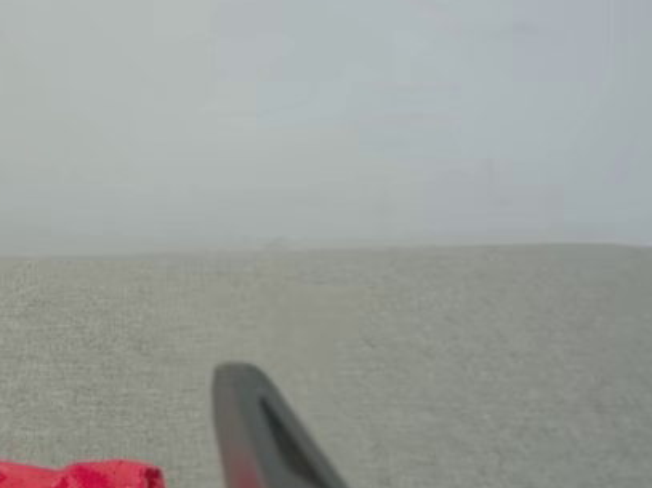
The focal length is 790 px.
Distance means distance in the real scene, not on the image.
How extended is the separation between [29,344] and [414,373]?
0.172 metres

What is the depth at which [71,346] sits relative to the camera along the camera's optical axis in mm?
353

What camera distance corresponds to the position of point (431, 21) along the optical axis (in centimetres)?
57.5

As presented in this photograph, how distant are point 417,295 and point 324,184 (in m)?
0.207

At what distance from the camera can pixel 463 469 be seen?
1.040 ft

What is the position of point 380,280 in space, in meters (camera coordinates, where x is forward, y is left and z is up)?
(0.440, -0.026, -0.020)

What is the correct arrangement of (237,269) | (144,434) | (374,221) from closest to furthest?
(144,434)
(237,269)
(374,221)

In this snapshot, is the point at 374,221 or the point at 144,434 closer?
the point at 144,434

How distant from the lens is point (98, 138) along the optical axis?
563 millimetres

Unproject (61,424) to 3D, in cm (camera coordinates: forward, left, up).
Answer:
(30.4, 10.3, -7.3)

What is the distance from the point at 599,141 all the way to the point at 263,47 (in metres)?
0.245

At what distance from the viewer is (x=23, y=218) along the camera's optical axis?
57.9 centimetres

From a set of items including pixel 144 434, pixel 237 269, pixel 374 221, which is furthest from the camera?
pixel 374 221

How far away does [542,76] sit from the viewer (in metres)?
0.611

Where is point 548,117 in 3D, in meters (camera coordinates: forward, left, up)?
(0.626, -0.142, 0.083)

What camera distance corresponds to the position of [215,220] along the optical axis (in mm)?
615

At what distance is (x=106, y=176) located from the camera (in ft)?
1.899

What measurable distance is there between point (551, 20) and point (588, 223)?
160 millimetres

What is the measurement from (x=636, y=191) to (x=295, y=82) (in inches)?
10.34

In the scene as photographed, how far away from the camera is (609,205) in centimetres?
67.2

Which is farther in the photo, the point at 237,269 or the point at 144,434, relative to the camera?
the point at 237,269

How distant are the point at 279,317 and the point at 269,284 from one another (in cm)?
3.5
